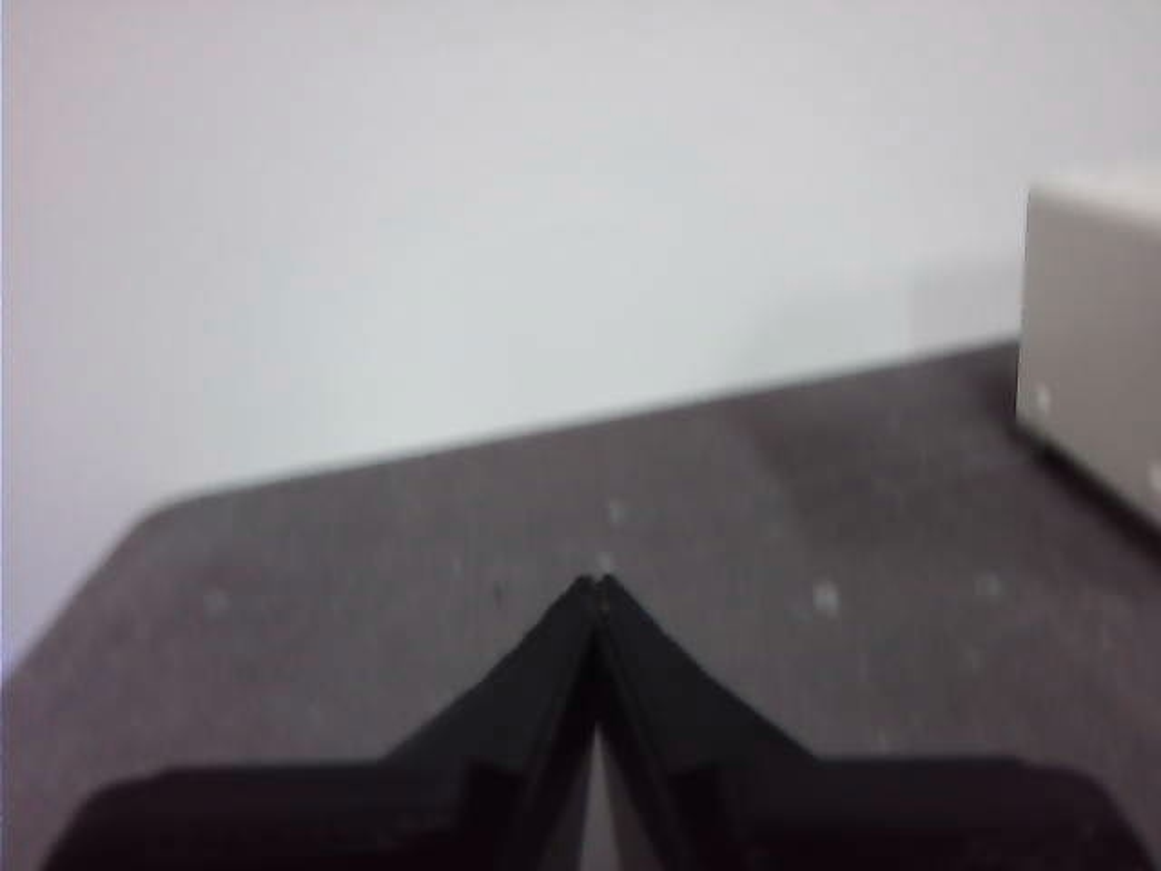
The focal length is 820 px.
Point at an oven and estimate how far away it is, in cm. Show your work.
Location: (1096, 347)
Edges: (1087, 184), (1087, 476)
Size in the image = 476 - 184 = 292 px
Physical size: about 18.0 cm
Distance from the camera = focal length * physical size / size in the image = 820 * 18.0 / 292 = 50.5 cm
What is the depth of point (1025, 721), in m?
0.390
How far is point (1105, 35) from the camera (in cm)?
70.0
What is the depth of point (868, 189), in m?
0.740
